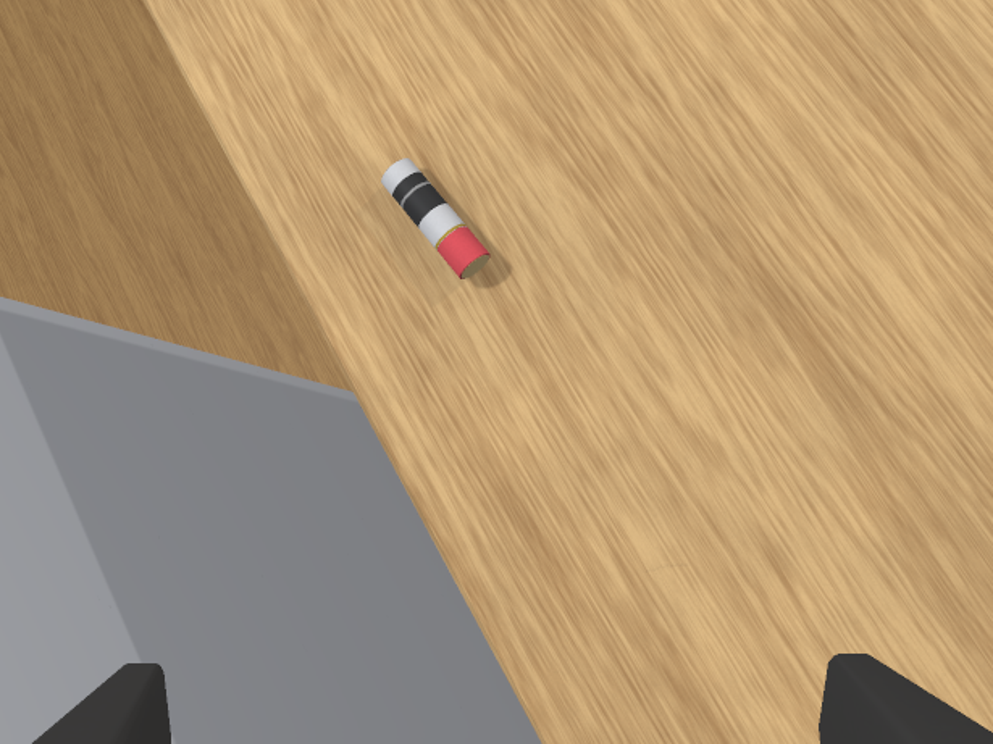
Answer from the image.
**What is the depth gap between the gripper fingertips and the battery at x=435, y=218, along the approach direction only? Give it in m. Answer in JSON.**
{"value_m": 0.260}

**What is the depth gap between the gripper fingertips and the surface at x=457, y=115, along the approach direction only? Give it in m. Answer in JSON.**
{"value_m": 0.293}

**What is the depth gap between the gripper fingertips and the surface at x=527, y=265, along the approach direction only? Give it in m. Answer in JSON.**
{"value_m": 0.257}

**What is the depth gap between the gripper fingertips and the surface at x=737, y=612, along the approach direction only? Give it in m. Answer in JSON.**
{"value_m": 0.180}

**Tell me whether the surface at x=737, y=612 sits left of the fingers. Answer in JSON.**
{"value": false}

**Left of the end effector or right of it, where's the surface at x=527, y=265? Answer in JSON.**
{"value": "right"}

